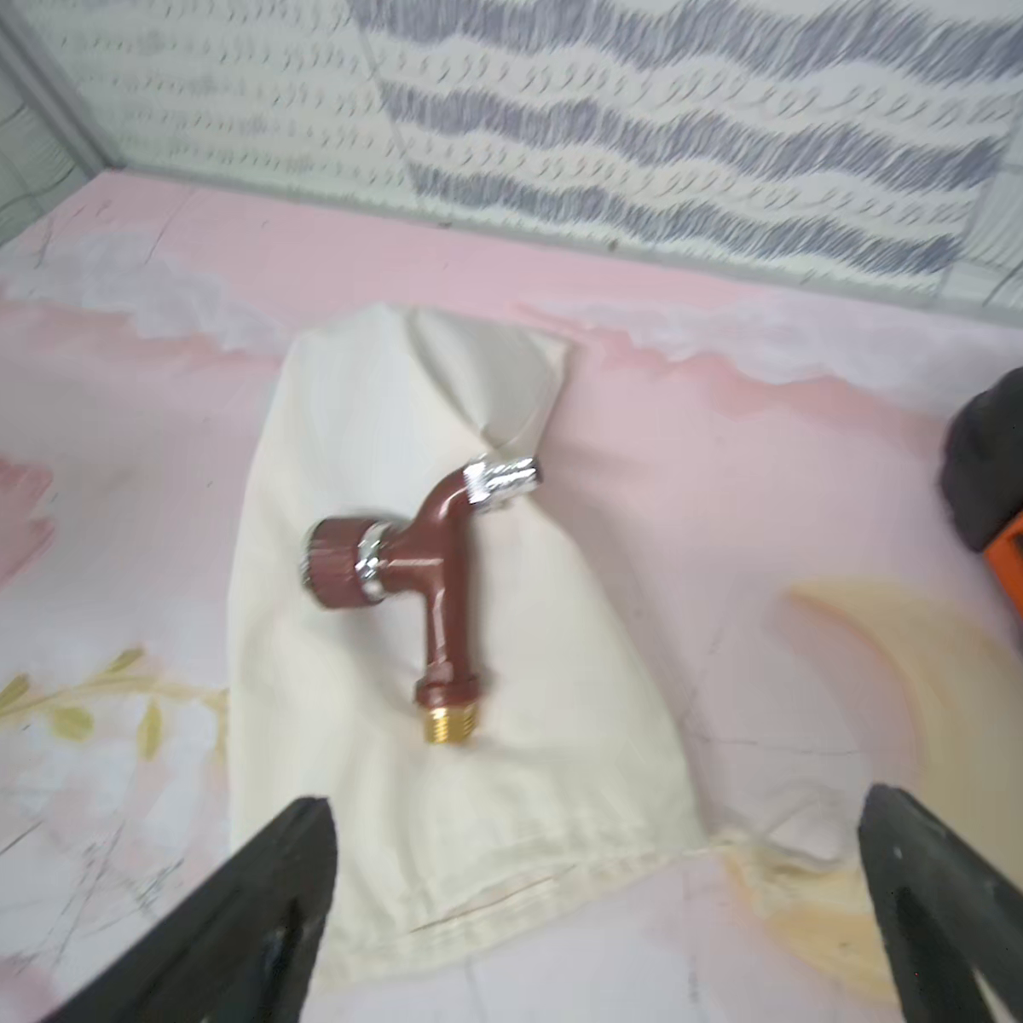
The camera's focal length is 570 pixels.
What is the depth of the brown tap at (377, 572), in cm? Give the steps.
True size ≈ 7.3 cm
Endpoints: (306, 553), (470, 597)
Apparent size = √((470 - 306)² + (597 - 553)²) = 170 px
Distance = focal length · true size / apparent size = 570 · 7.3 / 170 = 24.5 cm
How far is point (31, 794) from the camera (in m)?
0.263
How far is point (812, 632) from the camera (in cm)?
26.6
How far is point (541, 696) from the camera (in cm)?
25.8
